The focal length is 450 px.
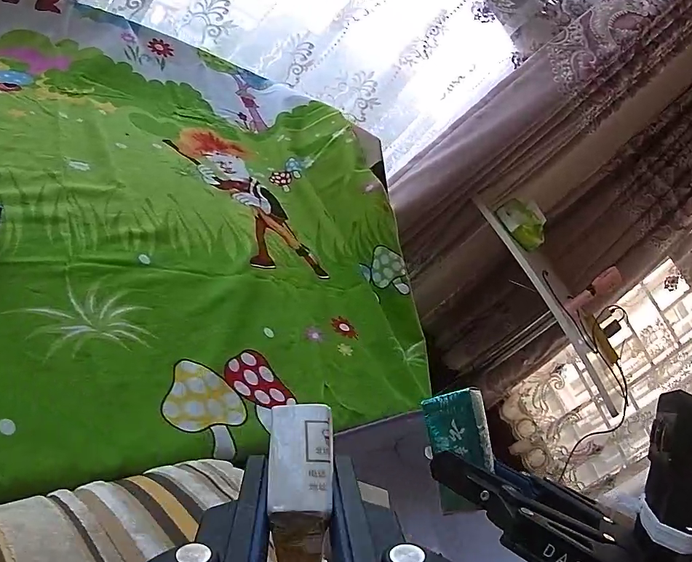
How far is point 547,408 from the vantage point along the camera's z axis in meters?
1.701

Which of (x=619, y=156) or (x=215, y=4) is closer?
(x=215, y=4)

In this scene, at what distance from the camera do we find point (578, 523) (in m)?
0.167

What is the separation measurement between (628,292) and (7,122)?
6.108 feet

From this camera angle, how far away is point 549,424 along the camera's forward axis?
1.660m

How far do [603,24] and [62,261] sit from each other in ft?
3.968

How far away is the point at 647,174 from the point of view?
1.378 meters

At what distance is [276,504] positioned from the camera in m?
0.091

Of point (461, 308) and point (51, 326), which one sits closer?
point (51, 326)

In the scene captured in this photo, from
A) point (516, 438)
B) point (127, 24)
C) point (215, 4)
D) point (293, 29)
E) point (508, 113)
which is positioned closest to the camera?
point (127, 24)

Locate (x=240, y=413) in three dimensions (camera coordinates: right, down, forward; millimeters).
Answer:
(-73, 91, 296)

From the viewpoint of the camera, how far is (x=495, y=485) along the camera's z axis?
0.203 metres

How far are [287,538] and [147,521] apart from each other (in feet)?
0.318

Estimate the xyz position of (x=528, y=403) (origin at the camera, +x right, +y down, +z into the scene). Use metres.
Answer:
(0.793, 0.495, 1.759)

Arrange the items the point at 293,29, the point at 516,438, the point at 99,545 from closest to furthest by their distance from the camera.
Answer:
the point at 99,545
the point at 293,29
the point at 516,438

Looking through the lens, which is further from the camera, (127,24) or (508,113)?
(508,113)

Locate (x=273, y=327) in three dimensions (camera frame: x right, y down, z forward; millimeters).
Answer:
(-62, 40, 385)

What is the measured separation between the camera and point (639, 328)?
1.515m

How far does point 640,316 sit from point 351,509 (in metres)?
1.852

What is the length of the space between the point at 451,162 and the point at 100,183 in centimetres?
89.6

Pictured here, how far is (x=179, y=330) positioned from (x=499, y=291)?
5.345ft

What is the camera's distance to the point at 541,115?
3.224 ft

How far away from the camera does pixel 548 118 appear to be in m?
0.999
